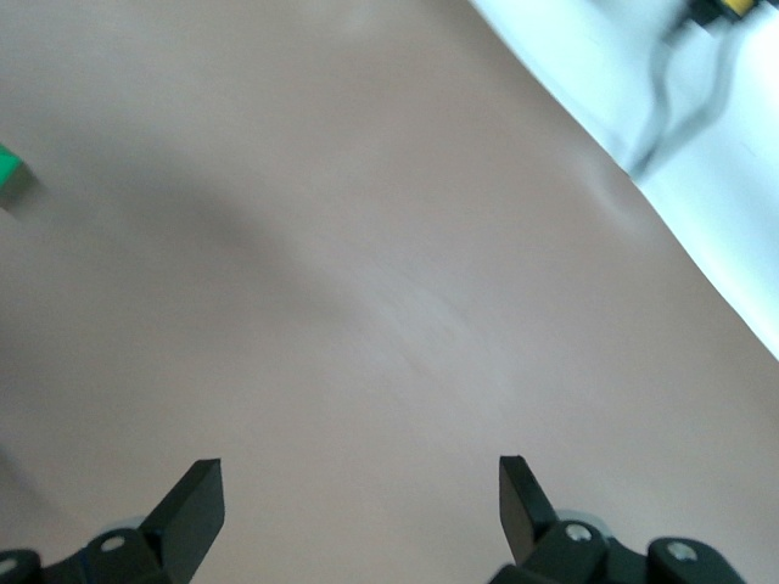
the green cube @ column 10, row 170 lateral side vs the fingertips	left
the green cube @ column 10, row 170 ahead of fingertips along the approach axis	0.238 m
